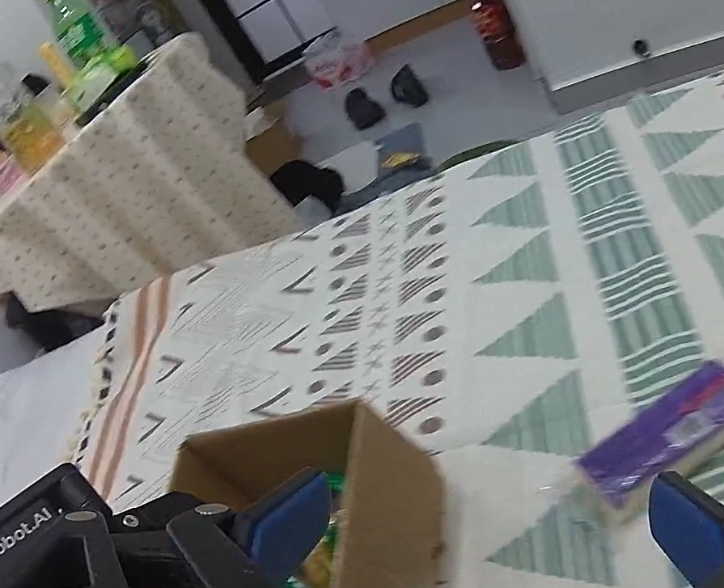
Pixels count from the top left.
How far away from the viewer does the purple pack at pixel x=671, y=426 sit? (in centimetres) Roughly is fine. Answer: 29 cm.
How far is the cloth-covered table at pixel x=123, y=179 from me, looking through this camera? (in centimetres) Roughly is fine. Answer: 87 cm.
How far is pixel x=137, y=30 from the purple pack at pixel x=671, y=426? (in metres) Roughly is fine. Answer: 3.13 m.
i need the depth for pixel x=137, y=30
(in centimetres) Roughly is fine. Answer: 274 cm.
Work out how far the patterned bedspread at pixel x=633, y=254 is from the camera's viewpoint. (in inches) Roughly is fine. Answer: 17 in.
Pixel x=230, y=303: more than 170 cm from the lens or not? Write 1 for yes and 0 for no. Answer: 0
